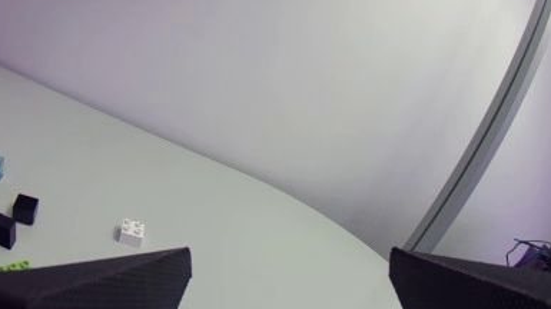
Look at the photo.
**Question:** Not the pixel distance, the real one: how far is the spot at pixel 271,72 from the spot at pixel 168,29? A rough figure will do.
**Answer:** Measured point to point, the spot at pixel 271,72 and the spot at pixel 168,29 are 11 inches apart.

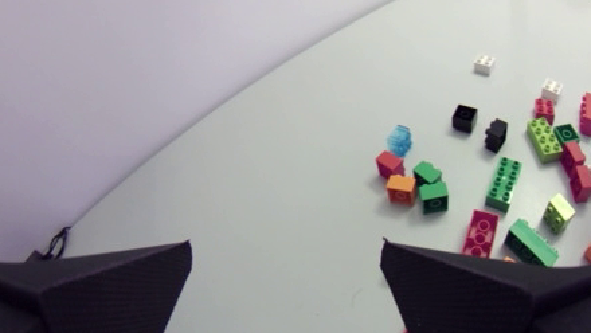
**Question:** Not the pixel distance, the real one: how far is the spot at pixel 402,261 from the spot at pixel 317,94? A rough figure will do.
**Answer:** Measured point to point, the spot at pixel 402,261 and the spot at pixel 317,94 are 20 inches apart.

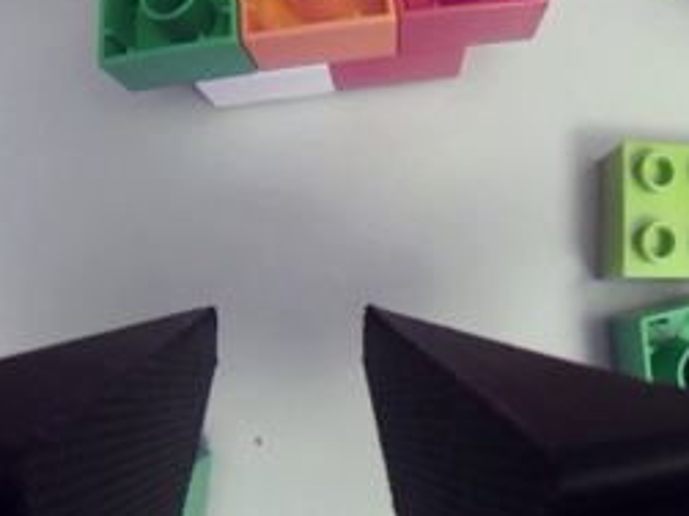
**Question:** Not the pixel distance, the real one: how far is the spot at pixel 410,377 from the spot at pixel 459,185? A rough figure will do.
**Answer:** Measured point to point, the spot at pixel 410,377 and the spot at pixel 459,185 are 3 inches apart.

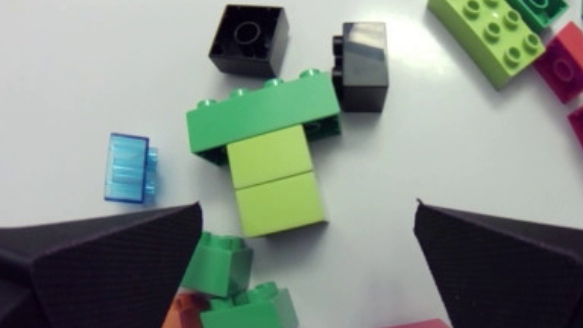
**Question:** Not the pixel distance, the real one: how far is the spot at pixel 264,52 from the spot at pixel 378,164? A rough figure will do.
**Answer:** Measured point to point, the spot at pixel 264,52 and the spot at pixel 378,164 are 3 inches apart.

